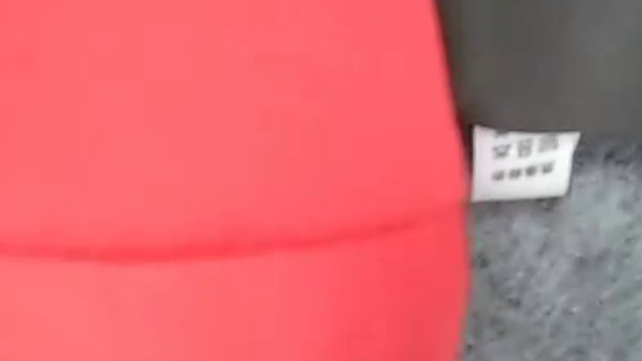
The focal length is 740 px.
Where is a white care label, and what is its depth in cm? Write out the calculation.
Position in the image: (524, 166)
Edges: (471, 164), (573, 166)
Size in the image = √((573 − 471)² + (166 − 164)²) = 102 px
Real size ≈ 1.5 cm
Distance from the camera = focal length × real size / size in the image = 740 × 1.5 / 102 = 10.9 cm
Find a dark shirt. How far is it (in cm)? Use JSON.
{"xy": [639, 10], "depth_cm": 9.9}
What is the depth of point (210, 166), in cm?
10.7
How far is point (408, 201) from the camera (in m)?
0.112
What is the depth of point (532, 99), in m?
0.107
